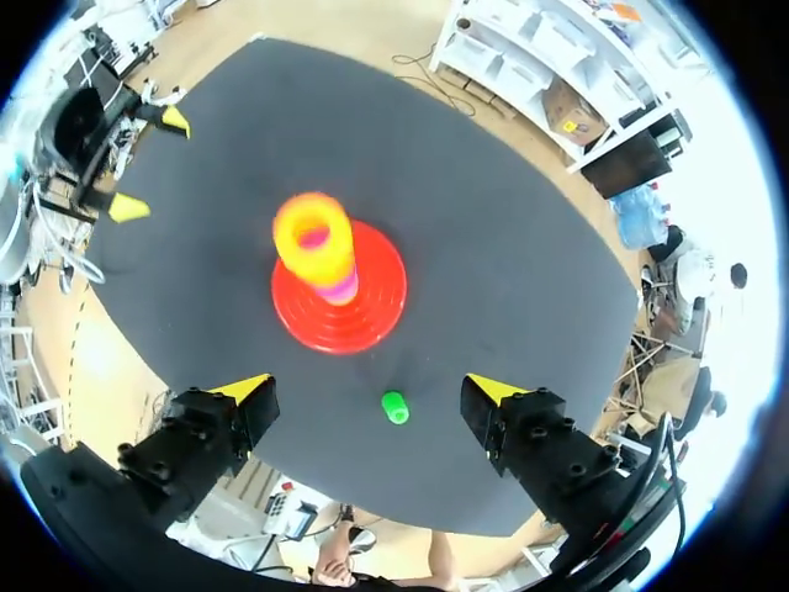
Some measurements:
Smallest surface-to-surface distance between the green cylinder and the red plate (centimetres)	6.9
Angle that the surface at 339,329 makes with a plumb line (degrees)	88
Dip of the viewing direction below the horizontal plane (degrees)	80
